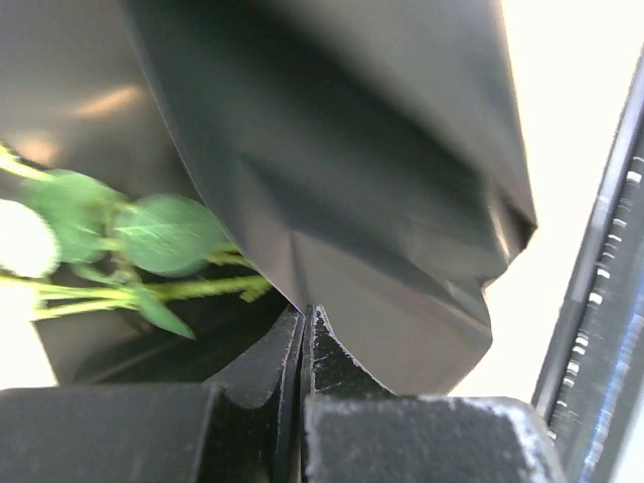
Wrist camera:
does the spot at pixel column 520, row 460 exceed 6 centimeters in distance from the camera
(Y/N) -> N
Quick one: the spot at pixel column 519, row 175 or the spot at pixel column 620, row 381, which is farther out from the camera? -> spot at pixel column 620, row 381
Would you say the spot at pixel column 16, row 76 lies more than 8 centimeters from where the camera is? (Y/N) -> Y
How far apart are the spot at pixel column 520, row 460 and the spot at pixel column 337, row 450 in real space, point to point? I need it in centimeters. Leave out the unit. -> 1.4
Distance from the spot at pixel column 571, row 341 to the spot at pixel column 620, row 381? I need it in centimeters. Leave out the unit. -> 8.5
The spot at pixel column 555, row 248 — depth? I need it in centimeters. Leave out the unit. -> 33.1
